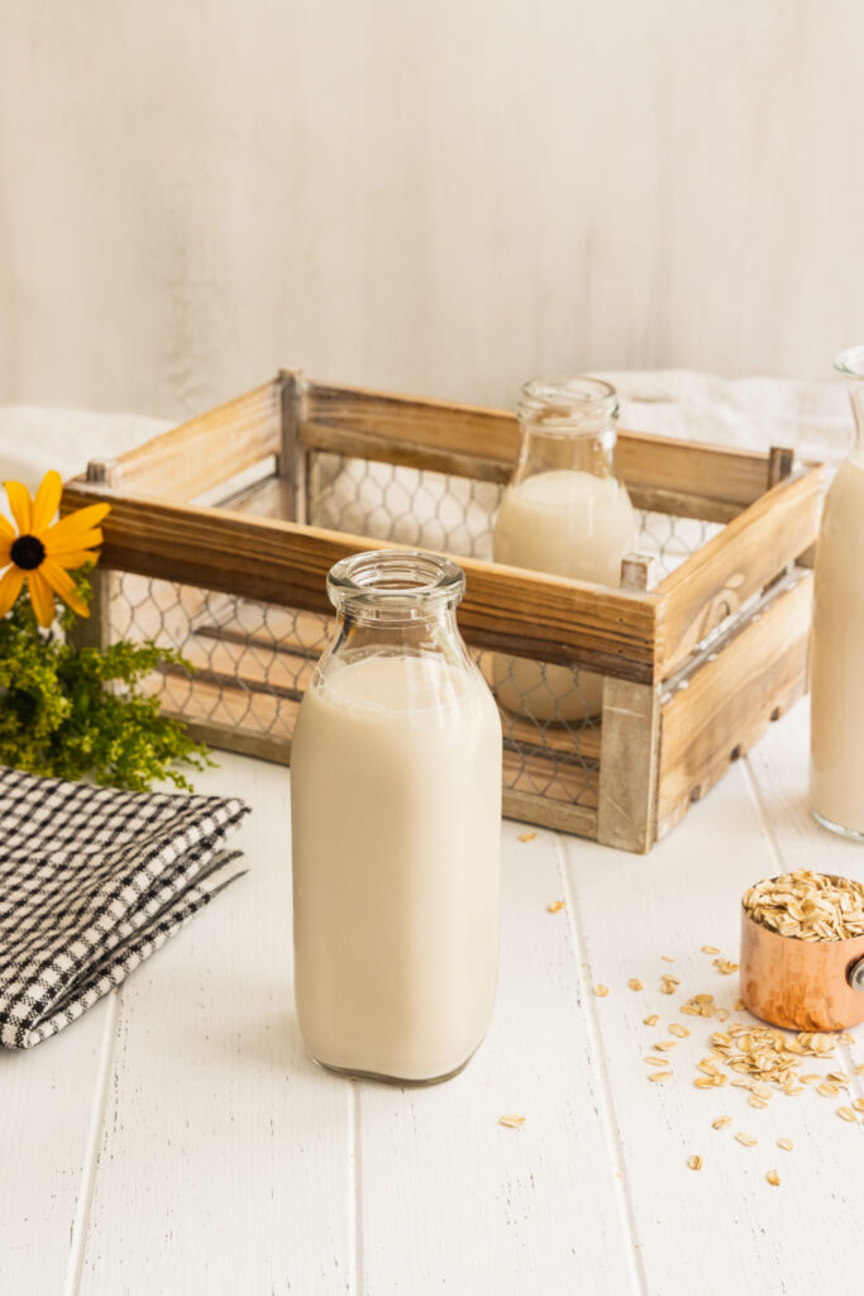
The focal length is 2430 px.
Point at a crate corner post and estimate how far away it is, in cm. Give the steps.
Location: (629, 746)
Edge pixels: (626, 849), (636, 553)
Apparent size = √((636 - 626)² + (849 - 553)²) = 296 px
Actual size ≈ 13.7 cm
Depth = focal length · actual size / apparent size = 2430 · 13.7 / 296 = 112.5 cm
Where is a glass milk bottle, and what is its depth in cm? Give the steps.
Location: (396, 827)
Edge pixels: (392, 1080), (396, 551)
Apparent size = √((396 - 392)² + (1080 - 551)²) = 529 px
Actual size ≈ 20.4 cm
Depth = focal length · actual size / apparent size = 2430 · 20.4 / 529 = 93.7 cm
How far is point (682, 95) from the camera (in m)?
1.622
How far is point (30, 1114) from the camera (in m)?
0.968
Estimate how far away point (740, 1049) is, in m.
1.005
